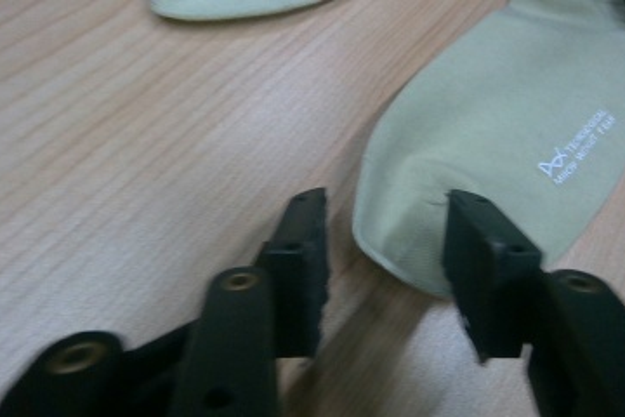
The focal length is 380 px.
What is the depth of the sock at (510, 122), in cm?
13.2
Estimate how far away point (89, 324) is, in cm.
9.4
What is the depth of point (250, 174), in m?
0.116
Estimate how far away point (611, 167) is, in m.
0.136
